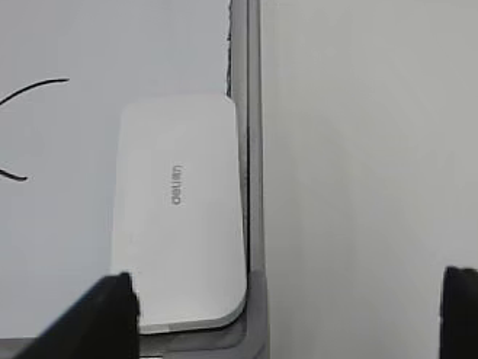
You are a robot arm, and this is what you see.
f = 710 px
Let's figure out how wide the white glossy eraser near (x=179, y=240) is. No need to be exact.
6 centimetres or so.
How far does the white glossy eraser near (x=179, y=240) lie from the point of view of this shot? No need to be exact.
Approximately 34 centimetres.
